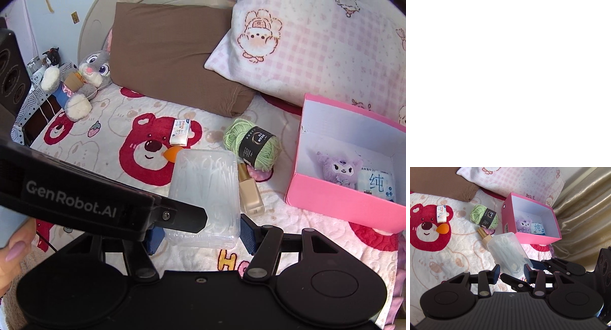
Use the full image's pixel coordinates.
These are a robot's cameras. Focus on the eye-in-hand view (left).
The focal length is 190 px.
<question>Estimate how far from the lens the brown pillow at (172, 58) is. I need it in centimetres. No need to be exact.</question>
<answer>48 cm</answer>
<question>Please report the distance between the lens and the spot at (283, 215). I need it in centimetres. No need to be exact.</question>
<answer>31 cm</answer>
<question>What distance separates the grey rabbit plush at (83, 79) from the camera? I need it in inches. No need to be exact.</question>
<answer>25 in</answer>
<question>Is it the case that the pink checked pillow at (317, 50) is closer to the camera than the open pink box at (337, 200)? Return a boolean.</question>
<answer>false</answer>
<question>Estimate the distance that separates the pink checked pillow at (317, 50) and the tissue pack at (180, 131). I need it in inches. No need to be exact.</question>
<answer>16 in</answer>
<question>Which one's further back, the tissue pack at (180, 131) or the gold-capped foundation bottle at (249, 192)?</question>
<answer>the tissue pack</answer>
